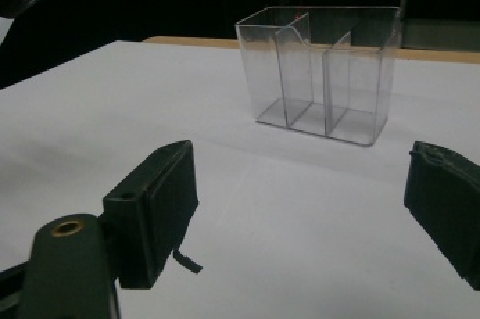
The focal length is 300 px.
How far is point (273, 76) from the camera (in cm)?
27.0
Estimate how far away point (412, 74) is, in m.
0.367
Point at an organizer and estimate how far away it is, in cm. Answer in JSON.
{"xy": [316, 50], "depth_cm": 23.2}
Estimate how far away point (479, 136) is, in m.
0.257
